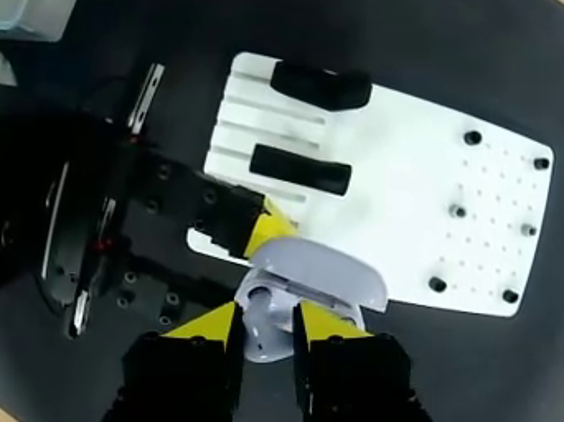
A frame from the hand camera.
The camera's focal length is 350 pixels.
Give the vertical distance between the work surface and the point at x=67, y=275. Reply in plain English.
The point at x=67, y=275 is 14.1 cm above the work surface.
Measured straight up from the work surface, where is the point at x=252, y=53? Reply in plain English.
The point at x=252, y=53 is 0.0 cm above the work surface.
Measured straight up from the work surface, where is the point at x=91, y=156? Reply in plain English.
Measured up from the work surface, the point at x=91, y=156 is at 14.5 cm.
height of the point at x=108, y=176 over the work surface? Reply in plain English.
Measured up from the work surface, the point at x=108, y=176 is at 14.4 cm.
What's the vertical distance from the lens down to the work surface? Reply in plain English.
The camera is 26.0 cm above the work surface.
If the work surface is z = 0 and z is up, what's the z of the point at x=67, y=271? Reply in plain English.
Relative to the work surface, the height of the point at x=67, y=271 is 14.1 cm.
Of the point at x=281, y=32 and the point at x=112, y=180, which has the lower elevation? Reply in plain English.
Of the point at x=281, y=32 and the point at x=112, y=180, the point at x=281, y=32 is lower.
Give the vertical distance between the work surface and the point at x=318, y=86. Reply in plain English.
The point at x=318, y=86 is 3.2 cm above the work surface.
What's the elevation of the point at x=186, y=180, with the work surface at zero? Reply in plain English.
The point at x=186, y=180 is 13.7 cm above the work surface.
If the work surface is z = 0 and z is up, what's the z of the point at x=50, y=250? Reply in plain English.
The point at x=50, y=250 is 14.4 cm above the work surface.
